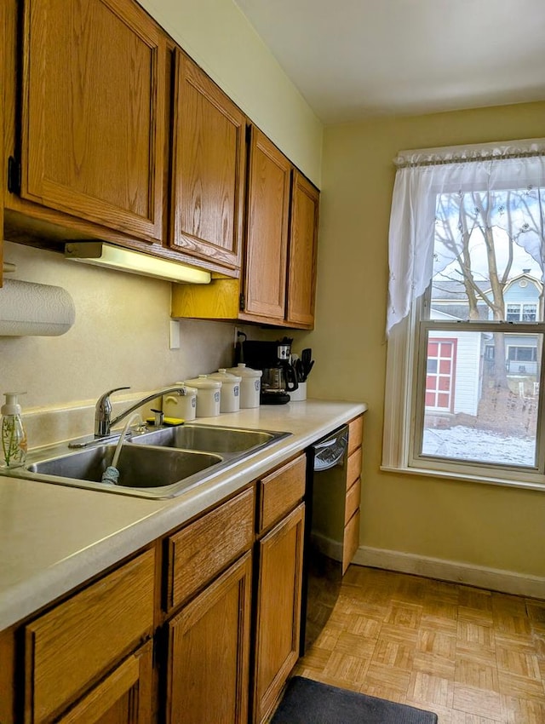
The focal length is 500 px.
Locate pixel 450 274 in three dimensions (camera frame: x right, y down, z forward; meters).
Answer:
(0.94, -0.46, 2.67)

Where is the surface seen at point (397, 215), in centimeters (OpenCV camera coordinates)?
(66, -77, 266)

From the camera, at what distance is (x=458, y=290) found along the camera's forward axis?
266cm

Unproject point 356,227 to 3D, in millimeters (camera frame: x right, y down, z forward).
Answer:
(472, -755, 2832)

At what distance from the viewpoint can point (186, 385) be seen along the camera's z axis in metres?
2.06

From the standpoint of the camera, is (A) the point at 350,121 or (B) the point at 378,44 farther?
(A) the point at 350,121

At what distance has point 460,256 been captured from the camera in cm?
258

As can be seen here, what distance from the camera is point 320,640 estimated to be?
2.10 metres

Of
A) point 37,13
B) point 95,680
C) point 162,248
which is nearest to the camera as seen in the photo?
point 95,680

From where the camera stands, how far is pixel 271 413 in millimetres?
2277

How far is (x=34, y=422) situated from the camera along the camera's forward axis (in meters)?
1.40

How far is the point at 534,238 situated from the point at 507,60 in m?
0.79

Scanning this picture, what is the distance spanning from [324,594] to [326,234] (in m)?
1.89

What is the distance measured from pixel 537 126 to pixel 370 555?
7.86ft

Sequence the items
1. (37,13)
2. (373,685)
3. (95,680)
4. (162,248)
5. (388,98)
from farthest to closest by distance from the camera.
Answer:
(388,98), (373,685), (162,248), (37,13), (95,680)

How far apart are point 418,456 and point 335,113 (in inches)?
75.9

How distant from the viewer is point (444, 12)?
1.85 meters

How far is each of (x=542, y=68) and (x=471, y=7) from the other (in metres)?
0.59

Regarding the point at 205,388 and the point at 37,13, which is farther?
the point at 205,388

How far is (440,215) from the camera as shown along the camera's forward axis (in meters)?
2.62

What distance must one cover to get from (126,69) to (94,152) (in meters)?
0.27

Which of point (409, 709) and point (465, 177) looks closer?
point (409, 709)

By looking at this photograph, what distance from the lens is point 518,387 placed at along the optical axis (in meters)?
2.56
